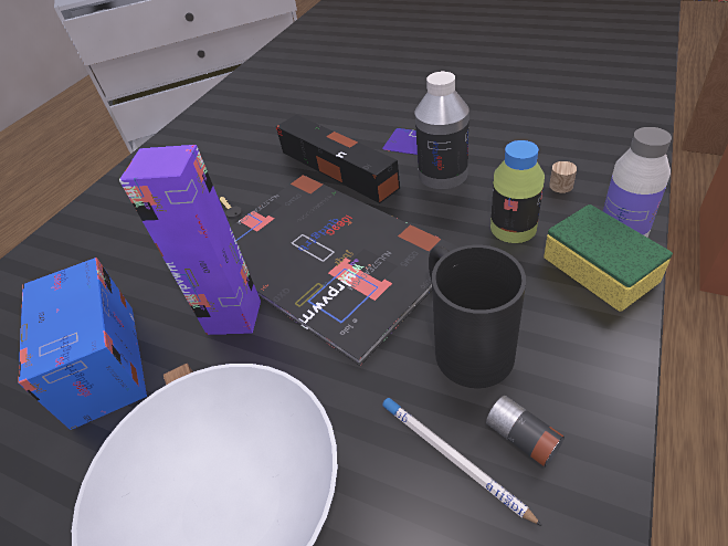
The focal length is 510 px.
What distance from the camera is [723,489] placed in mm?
1191

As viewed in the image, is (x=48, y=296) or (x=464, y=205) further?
(x=464, y=205)

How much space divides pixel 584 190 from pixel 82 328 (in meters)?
0.518

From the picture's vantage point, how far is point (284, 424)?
0.402 metres

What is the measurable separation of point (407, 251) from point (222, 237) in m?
0.189

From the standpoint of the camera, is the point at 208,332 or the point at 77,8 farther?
the point at 77,8

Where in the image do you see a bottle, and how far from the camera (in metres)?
[442,134], 0.552 metres

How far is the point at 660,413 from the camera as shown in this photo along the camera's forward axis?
132.9 centimetres

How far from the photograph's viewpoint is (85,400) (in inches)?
17.01

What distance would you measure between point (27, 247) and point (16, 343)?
157 millimetres

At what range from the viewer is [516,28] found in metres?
0.890

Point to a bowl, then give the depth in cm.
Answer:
(208,484), 39.5 cm

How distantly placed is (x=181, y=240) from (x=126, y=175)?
6.4 centimetres

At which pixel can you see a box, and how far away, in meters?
(339,158), 0.605 meters

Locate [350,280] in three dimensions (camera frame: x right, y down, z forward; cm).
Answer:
(-1.3, 0.7, 51.0)

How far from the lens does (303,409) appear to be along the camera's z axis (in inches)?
15.28

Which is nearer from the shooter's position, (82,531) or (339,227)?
(82,531)

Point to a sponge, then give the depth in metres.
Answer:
[607, 256], 0.451 metres

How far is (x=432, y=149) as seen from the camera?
570 millimetres

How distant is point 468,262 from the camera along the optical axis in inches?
16.08

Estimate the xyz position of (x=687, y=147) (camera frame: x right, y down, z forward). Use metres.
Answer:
(1.312, -0.508, 2.031)
